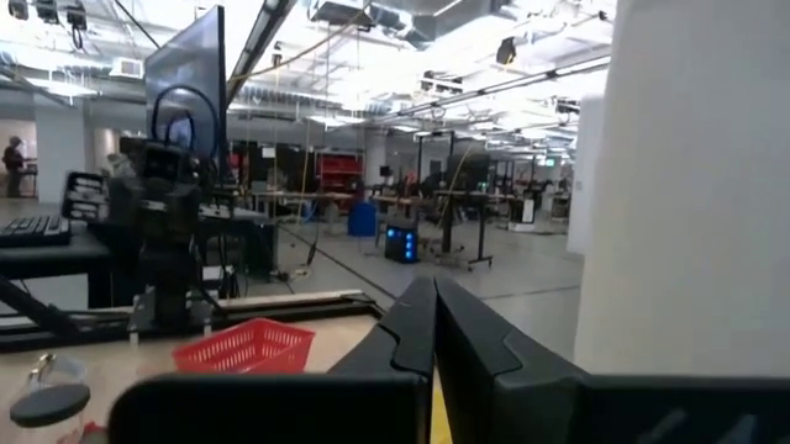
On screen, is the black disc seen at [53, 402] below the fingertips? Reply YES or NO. YES.
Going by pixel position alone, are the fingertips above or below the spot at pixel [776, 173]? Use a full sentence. In the camera image, the fingertips are below the spot at pixel [776, 173].
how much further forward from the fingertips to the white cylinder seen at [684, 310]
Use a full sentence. Looking down the gripper's axis, the fingertips are behind the white cylinder seen at [684, 310] by 0.043 meters.
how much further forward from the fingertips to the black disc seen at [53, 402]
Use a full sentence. Looking down the gripper's axis, the fingertips are behind the black disc seen at [53, 402] by 0.139 meters.
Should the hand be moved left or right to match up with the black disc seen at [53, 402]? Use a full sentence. To grasp the black disc seen at [53, 402], the jaws have to slide left.
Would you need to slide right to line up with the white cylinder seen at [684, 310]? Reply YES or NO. YES
